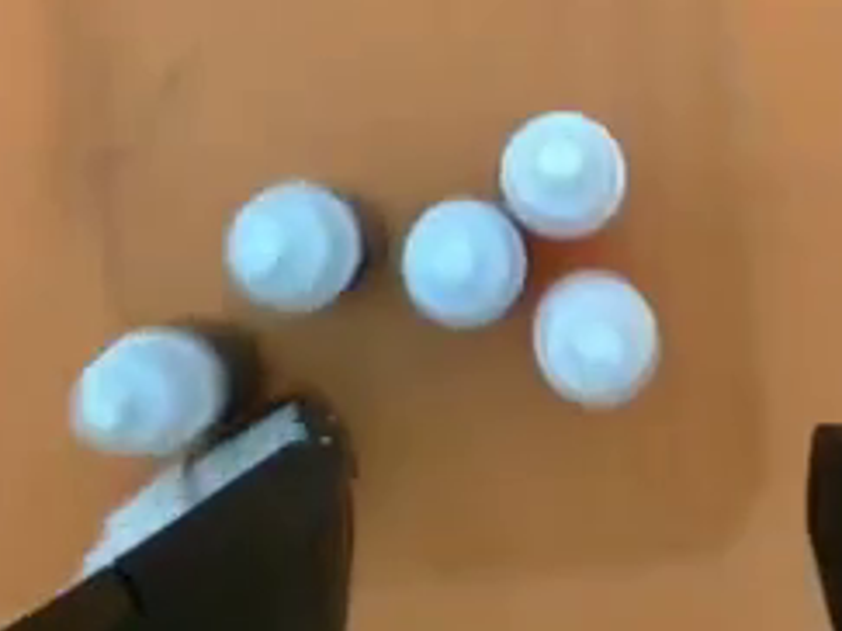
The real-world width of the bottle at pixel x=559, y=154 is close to 0.02 m.
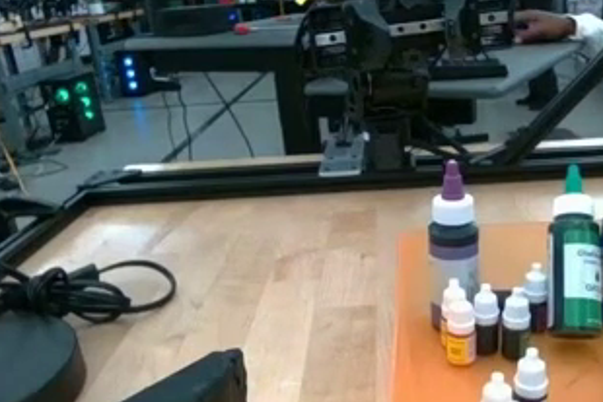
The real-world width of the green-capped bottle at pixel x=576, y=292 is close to 0.03 m.
